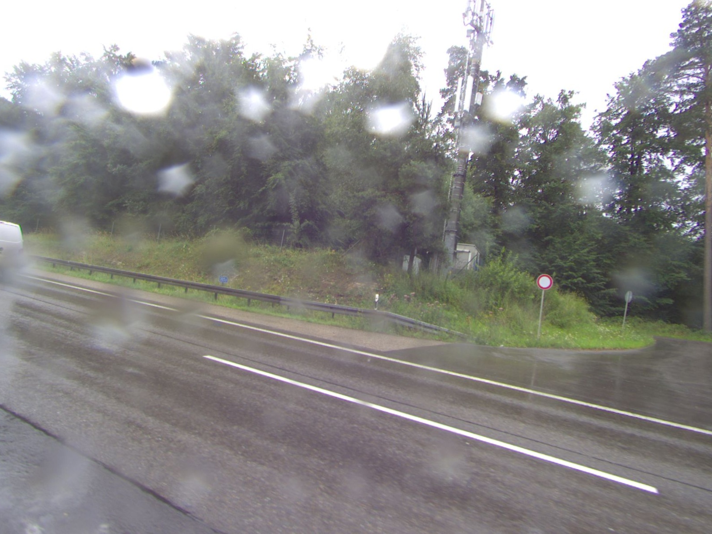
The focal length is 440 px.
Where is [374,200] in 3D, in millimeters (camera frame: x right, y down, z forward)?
(802, -2776, 19420)

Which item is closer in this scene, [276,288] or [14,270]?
[14,270]

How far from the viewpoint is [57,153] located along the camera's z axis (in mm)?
40760

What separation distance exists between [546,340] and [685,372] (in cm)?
410

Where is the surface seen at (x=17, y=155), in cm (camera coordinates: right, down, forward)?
(-3719, -1180, 4703)

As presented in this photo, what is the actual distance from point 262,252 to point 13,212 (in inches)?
1397

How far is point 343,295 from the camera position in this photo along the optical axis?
18552 mm

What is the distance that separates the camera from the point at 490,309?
19739 millimetres

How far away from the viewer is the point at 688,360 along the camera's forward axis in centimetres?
1802

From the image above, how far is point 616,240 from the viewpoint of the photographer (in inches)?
1762

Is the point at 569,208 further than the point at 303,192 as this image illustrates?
Yes

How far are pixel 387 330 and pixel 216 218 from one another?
57.9ft

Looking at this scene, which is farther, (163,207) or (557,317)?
(163,207)

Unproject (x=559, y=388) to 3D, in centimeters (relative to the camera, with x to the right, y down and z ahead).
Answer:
(400, 232, 879)

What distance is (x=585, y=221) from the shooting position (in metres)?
42.9

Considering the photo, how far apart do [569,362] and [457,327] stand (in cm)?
473

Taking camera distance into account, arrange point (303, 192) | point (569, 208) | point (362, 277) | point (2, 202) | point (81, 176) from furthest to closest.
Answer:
point (2, 202)
point (569, 208)
point (81, 176)
point (303, 192)
point (362, 277)

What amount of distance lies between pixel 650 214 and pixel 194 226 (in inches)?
1665

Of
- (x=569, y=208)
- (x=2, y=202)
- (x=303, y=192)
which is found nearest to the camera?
(x=303, y=192)

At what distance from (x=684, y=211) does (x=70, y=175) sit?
58560 millimetres

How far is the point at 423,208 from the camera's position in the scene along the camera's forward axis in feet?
61.6

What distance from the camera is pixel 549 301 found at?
2219cm

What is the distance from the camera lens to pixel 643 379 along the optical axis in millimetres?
11428
